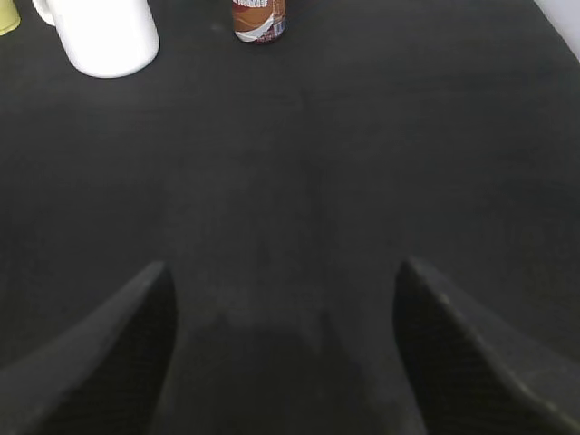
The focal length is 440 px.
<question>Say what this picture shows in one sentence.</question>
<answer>A mostly empty black surface is seen from a gripper camera, with a white mug and a brown container partly visible at the top edge.</answer>
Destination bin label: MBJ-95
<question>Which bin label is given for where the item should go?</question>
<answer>The item should go to the bin labeled MBJ-95.</answer>
<question>Tell me the distance between the camera and pixel [280, 41]. (Unit: m)</question>
<answer>About 0.422 m.</answer>
<question>Which is nearer to us in this shot, pixel [282, 323] or pixel [154, 47]?</question>
<answer>Pixel [282, 323].</answer>
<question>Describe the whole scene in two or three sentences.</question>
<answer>The view looks down on a dark, mostly bare surface, with two blurry dark gripper fingers reaching in from the bottom. Along the top edge are part of a white mug, the lower part of a brown container with white markings, and a bit of something yellow in the left corner.</answer>
<question>How far do you reckon the point at [258, 18] is from pixel [391, 169]? (Unit: m)</question>
<answer>About 0.188 m.</answer>
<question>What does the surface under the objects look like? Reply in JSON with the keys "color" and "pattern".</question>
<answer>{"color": "black", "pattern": "plain"}</answer>
